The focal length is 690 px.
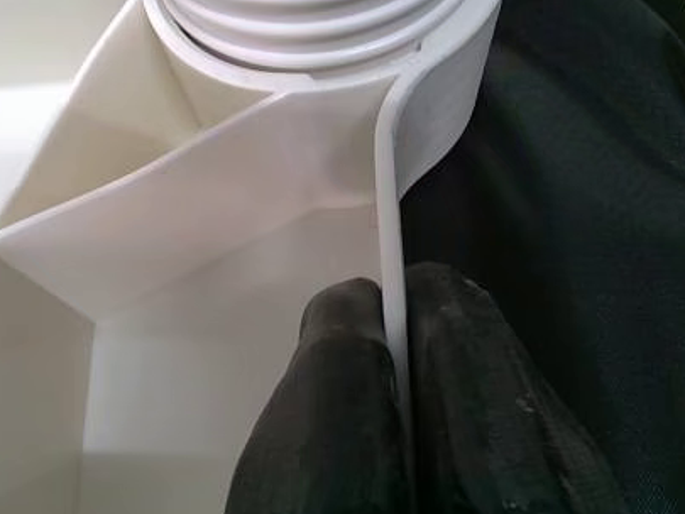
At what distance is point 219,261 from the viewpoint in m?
0.148

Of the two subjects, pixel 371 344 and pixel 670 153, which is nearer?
pixel 371 344

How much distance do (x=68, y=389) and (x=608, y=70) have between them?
0.132m

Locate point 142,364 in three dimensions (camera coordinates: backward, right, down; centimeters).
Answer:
(-14.3, -4.1, 2.2)

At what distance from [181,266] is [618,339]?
8.7 centimetres

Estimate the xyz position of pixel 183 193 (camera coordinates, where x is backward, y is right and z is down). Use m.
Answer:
(-0.126, -0.029, -0.012)

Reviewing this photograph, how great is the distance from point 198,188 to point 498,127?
6.6cm

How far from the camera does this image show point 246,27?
0.103 metres

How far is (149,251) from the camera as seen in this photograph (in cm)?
13.6

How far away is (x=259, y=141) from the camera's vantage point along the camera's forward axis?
11.9 centimetres

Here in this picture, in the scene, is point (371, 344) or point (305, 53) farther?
point (305, 53)

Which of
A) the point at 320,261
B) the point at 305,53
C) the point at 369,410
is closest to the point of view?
the point at 369,410

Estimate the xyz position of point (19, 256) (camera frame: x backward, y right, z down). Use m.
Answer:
(-0.129, -0.061, 0.000)

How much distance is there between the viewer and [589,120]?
149 millimetres

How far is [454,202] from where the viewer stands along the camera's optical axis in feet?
0.473

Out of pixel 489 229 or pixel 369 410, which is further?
pixel 489 229

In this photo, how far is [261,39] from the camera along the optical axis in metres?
0.104

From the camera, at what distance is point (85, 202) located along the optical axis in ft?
0.393

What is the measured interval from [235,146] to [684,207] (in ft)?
0.293

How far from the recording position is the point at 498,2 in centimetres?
11.3

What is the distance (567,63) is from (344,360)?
11.3 cm

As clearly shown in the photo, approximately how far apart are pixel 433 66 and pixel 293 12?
0.076ft

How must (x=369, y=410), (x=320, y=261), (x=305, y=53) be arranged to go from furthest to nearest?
(x=320, y=261), (x=305, y=53), (x=369, y=410)
